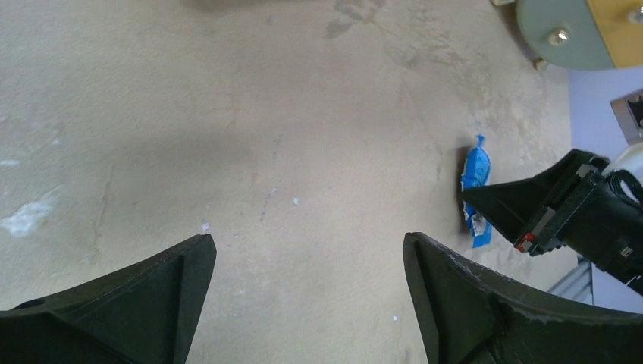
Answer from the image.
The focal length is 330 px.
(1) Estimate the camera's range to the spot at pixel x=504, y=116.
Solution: It's roughly 457 mm from the lens.
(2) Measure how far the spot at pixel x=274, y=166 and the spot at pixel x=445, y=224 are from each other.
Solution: Close to 225 mm.
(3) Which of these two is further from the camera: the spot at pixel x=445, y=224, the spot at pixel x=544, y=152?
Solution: The spot at pixel x=544, y=152 is the more distant one.
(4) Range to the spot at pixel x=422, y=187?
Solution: Around 348 mm.
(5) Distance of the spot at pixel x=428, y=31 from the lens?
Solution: 354 mm.
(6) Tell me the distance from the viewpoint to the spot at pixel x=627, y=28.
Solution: Its depth is about 392 mm.
